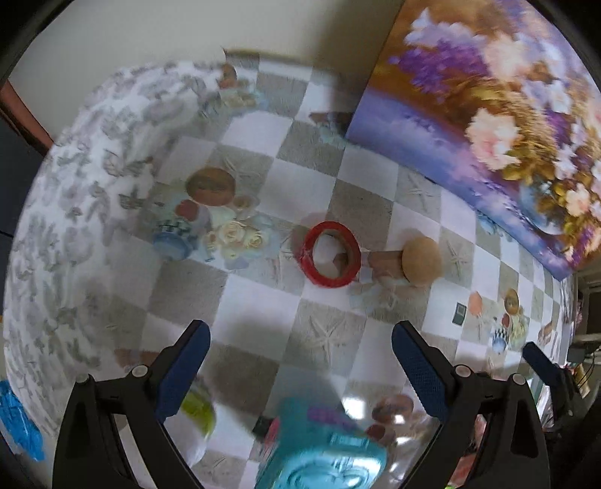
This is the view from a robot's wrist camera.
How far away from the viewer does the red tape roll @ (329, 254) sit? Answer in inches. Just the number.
8.3

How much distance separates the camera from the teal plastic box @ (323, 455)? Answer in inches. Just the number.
3.9

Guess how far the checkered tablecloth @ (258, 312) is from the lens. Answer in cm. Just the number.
19.4

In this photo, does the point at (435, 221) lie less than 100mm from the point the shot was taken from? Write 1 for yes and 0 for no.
0

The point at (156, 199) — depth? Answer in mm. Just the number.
198

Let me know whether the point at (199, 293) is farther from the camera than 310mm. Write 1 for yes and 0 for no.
0

